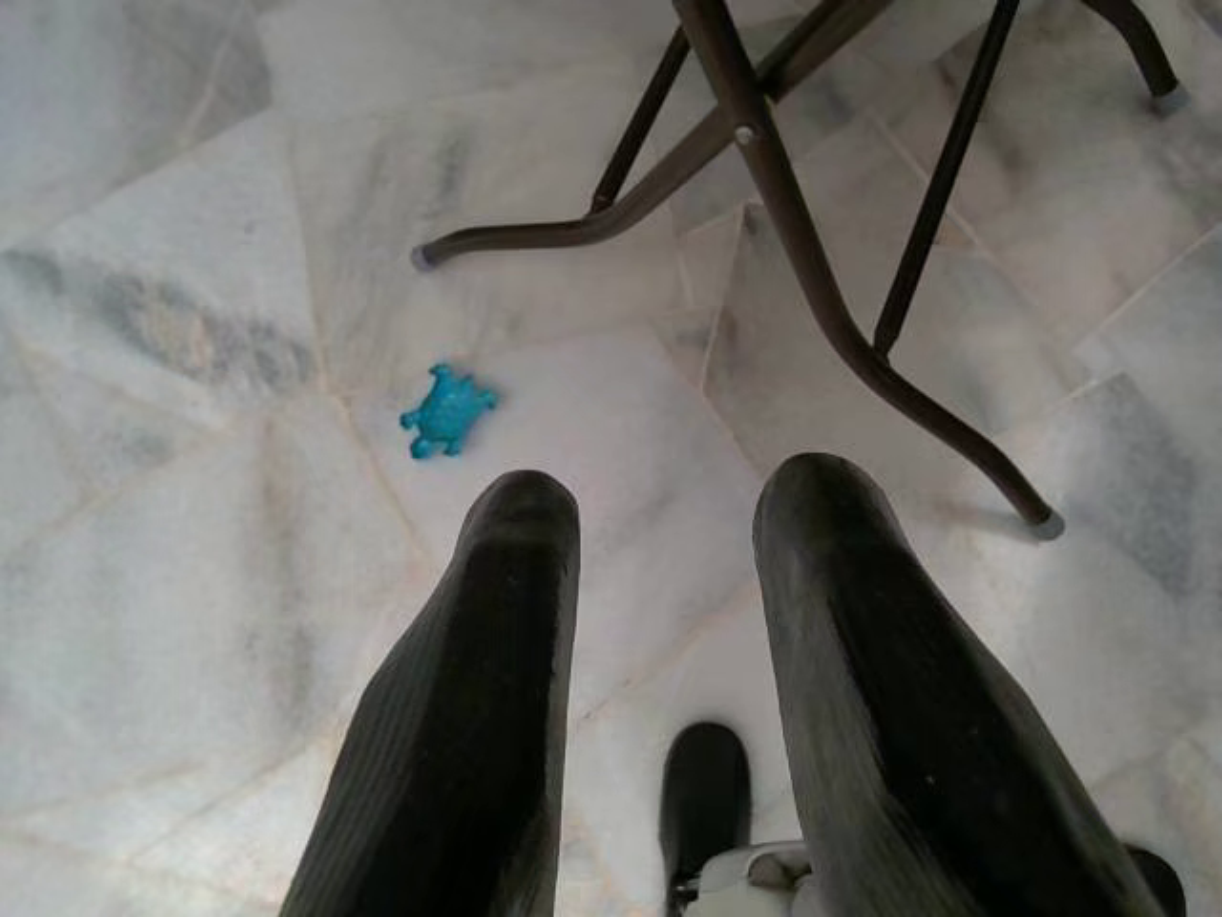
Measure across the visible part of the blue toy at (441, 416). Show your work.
Actual size ≈ 9.4 cm
Edges: (413, 457), (471, 375)
Apparent size = √((471 − 413)² + (457 − 375)²) = 100 px
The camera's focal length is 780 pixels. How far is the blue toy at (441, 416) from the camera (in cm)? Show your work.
Depth = focal length × actual size ÷ apparent size = 780 × 9.4 ÷ 100 = 73.3 cm
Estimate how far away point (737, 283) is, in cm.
75.4
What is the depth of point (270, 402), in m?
0.752
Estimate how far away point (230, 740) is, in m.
0.671
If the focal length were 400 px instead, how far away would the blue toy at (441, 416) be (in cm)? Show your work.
Depth = focal length × actual size ÷ apparent size = 400 × 9.4 ÷ 100 = 37.6 cm
